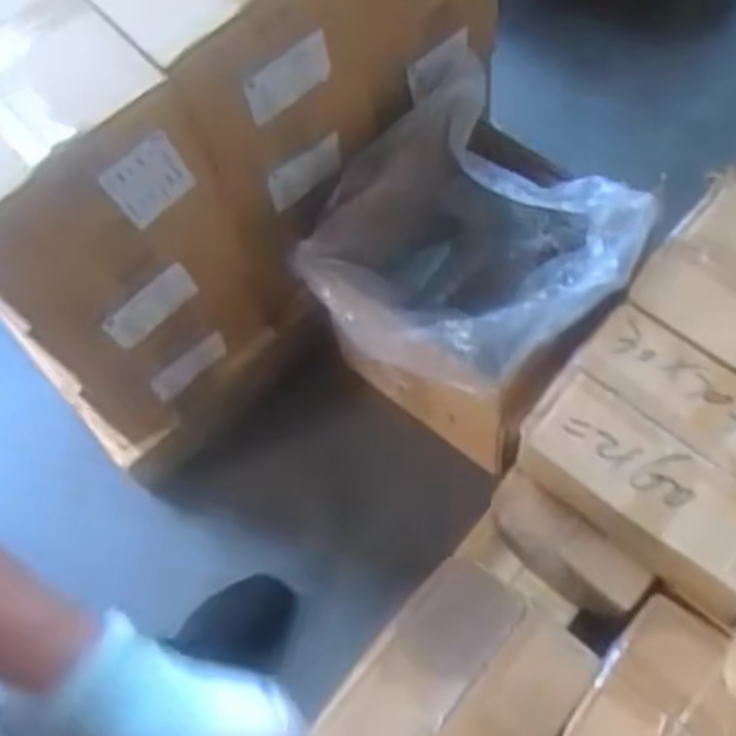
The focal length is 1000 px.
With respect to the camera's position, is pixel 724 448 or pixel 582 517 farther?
pixel 582 517

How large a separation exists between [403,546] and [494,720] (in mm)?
335

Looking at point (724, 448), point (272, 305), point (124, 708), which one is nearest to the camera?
point (124, 708)

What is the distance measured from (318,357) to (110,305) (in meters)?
0.370

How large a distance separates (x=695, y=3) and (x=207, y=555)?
122.6 cm

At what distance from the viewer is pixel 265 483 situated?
4.493ft

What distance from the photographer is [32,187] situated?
2.841 ft

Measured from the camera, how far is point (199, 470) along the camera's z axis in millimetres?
1379

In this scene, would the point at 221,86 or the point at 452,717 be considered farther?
the point at 452,717

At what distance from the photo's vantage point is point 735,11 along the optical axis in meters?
1.638

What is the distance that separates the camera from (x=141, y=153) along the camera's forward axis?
89.6 cm

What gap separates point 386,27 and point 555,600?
2.234ft

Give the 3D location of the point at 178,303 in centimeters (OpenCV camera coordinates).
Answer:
(-20.3, -7.4, 112.7)

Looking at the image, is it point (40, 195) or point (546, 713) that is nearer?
point (40, 195)

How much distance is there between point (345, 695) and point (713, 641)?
0.373m

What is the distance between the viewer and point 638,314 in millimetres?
1023

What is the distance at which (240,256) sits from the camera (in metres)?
1.181

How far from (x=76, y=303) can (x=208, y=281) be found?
198mm

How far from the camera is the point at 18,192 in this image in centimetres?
86.1

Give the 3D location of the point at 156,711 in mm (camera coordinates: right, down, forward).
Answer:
(-97, 160, 506)

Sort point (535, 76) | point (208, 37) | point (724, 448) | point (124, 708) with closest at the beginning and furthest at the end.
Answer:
point (124, 708) < point (208, 37) < point (724, 448) < point (535, 76)

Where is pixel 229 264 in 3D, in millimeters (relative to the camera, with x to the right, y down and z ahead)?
(-156, -122, 1169)

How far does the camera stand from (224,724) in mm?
511
